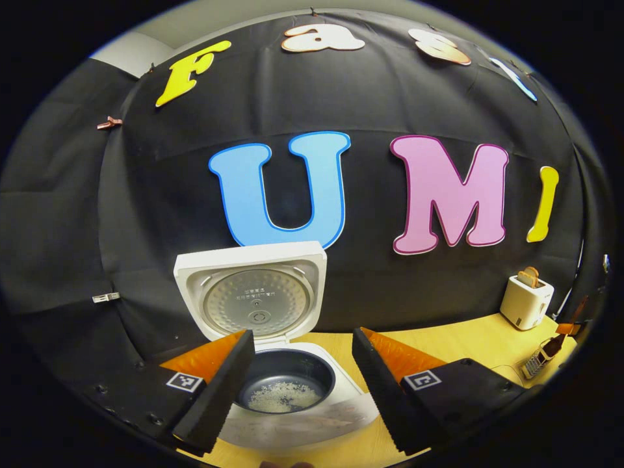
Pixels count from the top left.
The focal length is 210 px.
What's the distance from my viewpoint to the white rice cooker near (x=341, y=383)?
0.259 m
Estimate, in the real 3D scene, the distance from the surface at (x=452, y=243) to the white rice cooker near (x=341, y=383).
0.424 m
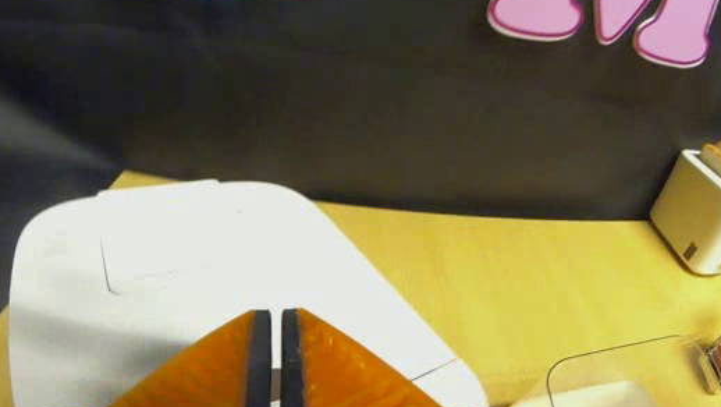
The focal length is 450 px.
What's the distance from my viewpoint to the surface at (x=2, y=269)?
0.536 m
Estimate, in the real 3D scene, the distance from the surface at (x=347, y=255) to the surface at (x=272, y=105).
0.271 m
